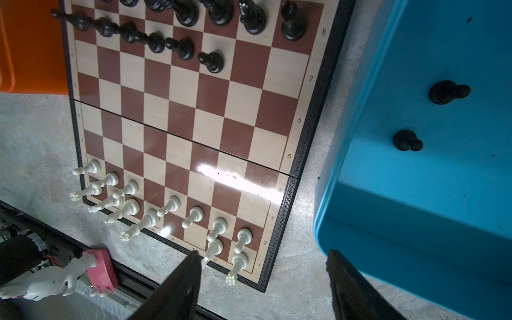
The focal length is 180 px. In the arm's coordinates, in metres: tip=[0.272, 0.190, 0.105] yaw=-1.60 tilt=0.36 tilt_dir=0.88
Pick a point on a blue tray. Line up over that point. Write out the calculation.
Blue tray: at (415, 212)
Going straight down, the gripper lands at: (285, 192)
Error right in the picture ≈ 0.111 m
Error up in the picture ≈ -0.010 m
Picture right, in the arm's axes = (cos(yaw), sin(yaw)) = (cos(-1.60), sin(-1.60)) = (-0.029, -1.000)
Picture up, in the arm's axes = (-sin(yaw), cos(yaw)) = (1.000, -0.029)
Move = error right · picture right + error up · picture up = 0.111 · (-0.029, -1.000) + (-0.010) · (1.000, -0.029) = (-0.013, -0.111) m
Goal = tip + move = (0.272, 0.190) + (-0.013, -0.111) = (0.259, 0.079) m
Length of the move = √((-0.013)² + (-0.111)²) = 0.112 m
Lined up already (within 0.02 m)? 0.112 ≥ 0.02, so no
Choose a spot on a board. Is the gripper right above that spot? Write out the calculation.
Board: at (191, 131)
Going straight down, the gripper lands at: (285, 192)
Error right in the picture ≈ -0.099 m
Error up in the picture ≈ 0.051 m
Picture right, in the arm's axes = (cos(yaw), sin(yaw)) = (cos(-1.60), sin(-1.60)) = (-0.029, -1.000)
Picture up, in the arm's axes = (-sin(yaw), cos(yaw)) = (1.000, -0.029)
Move = error right · picture right + error up · picture up = -0.099 · (-0.029, -1.000) + 0.051 · (1.000, -0.029) = (0.054, 0.098) m
Goal = tip + move = (0.272, 0.190) + (0.054, 0.098) = (0.326, 0.288) m
Length of the move = √(0.054² + 0.098²) = 0.112 m
Lined up (within 0.02 m)? 0.112 ≥ 0.02, so no
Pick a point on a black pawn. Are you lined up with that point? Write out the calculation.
Black pawn: at (212, 60)
Going straight down, the gripper lands at: (285, 192)
Error right in the picture ≈ -0.062 m
Error up in the picture ≈ 0.108 m
Picture right, in the arm's axes = (cos(yaw), sin(yaw)) = (cos(-1.60), sin(-1.60)) = (-0.029, -1.000)
Picture up, in the arm's axes = (-sin(yaw), cos(yaw)) = (1.000, -0.029)
Move = error right · picture right + error up · picture up = -0.062 · (-0.029, -1.000) + 0.108 · (1.000, -0.029) = (0.110, 0.059) m
Goal = tip + move = (0.272, 0.190) + (0.110, 0.059) = (0.382, 0.249) m
Length of the move = √(0.110² + 0.059²) = 0.125 m
Lined up (within 0.02 m)? 0.125 ≥ 0.02, so no
